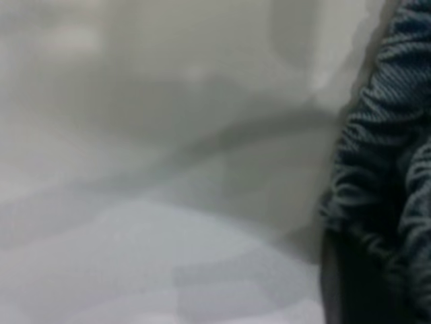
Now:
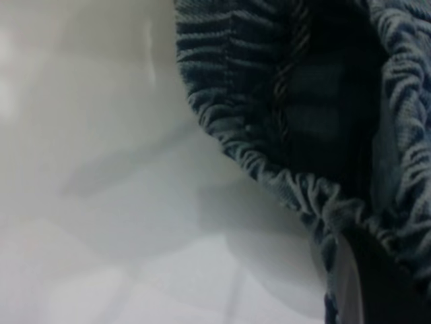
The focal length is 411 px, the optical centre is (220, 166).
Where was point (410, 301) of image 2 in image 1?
on the gripper
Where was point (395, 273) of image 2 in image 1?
on the gripper
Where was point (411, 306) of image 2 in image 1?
on the gripper
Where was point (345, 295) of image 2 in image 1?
on the gripper
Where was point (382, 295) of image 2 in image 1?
on the gripper
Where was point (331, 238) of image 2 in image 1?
on the gripper
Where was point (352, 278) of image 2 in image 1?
on the gripper
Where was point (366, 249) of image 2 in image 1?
on the gripper
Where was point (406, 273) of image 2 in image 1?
on the gripper
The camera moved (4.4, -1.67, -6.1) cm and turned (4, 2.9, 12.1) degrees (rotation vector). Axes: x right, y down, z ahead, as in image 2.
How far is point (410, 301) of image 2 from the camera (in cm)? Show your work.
In image 1: it moves with the camera, so can't triangulate
Depth ~ 9.1 cm
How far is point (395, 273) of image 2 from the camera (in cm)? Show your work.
In image 1: it moves with the camera, so can't triangulate
Depth ~ 10.1 cm
